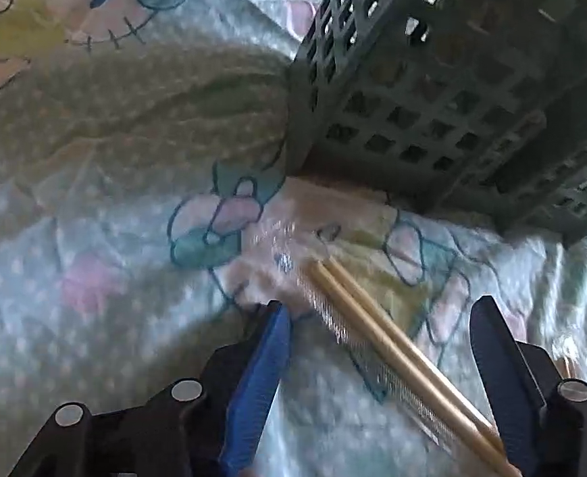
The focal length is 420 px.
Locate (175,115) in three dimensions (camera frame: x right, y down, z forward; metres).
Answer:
(-0.042, -0.041, 0.135)

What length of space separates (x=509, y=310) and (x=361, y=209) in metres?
0.079

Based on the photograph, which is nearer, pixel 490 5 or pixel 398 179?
pixel 490 5

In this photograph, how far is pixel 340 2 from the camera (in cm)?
12.9

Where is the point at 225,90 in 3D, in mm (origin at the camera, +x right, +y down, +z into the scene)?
(-27, -55, 149)

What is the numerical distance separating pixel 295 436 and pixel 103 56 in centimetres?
14.1

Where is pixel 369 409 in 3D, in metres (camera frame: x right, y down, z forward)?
(0.022, 0.053, 0.120)

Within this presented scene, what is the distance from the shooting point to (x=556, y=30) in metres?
0.084

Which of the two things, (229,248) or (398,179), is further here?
(398,179)

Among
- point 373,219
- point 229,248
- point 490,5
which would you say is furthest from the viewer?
point 373,219

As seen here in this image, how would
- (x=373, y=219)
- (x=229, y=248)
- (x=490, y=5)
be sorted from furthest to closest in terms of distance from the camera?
(x=373, y=219) → (x=229, y=248) → (x=490, y=5)

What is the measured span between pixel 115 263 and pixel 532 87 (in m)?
0.132

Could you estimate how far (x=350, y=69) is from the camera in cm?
10.7

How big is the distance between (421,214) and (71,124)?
0.132 meters

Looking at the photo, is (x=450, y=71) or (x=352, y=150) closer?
(x=450, y=71)

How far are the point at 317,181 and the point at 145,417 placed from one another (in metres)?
0.096

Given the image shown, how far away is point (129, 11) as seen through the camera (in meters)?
0.142

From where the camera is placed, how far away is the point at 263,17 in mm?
171

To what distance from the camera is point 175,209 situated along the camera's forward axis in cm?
12.2

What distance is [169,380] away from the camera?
10.3 centimetres

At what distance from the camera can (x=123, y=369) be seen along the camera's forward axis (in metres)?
0.099

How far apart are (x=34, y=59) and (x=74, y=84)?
0.022 m

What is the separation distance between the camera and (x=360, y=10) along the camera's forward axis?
0.106 metres
